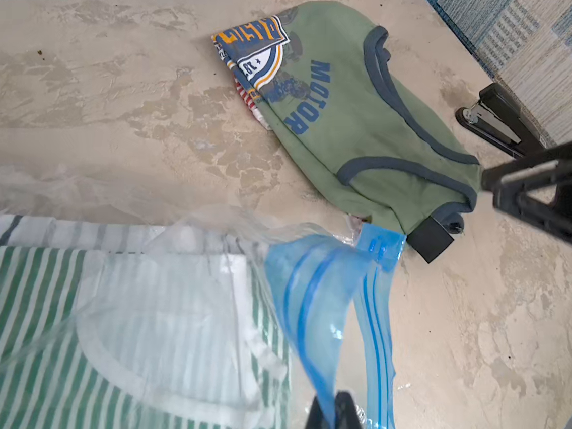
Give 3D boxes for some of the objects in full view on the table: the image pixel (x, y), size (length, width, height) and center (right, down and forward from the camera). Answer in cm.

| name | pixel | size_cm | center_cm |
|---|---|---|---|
| green sleeveless shirt | [316, 73] | [33.8, 21.9, 4.5] | [9.8, -11.4, 42.8] |

